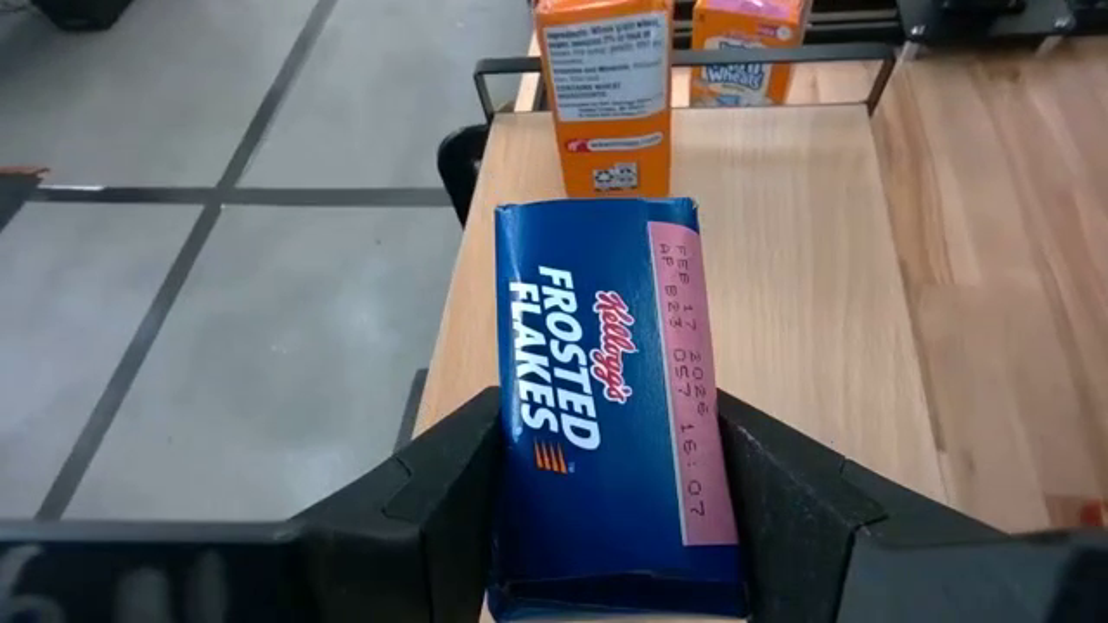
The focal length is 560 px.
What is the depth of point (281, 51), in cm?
217.3
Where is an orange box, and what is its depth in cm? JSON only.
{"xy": [606, 37], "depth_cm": 16.4}
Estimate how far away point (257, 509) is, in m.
1.266
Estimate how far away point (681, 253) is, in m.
0.094
